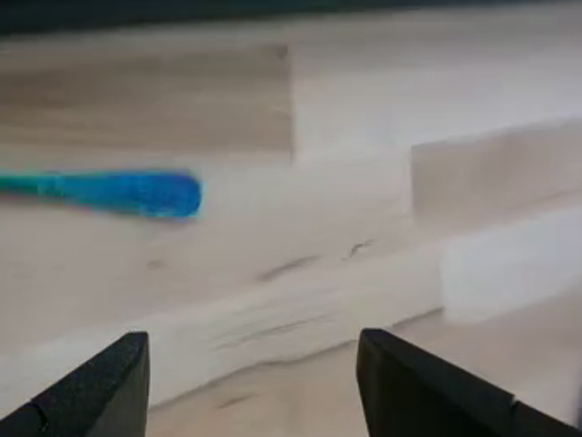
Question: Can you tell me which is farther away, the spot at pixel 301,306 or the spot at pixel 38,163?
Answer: the spot at pixel 301,306

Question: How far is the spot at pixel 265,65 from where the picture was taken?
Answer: 202 mm

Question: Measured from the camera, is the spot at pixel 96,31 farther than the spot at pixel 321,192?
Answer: no

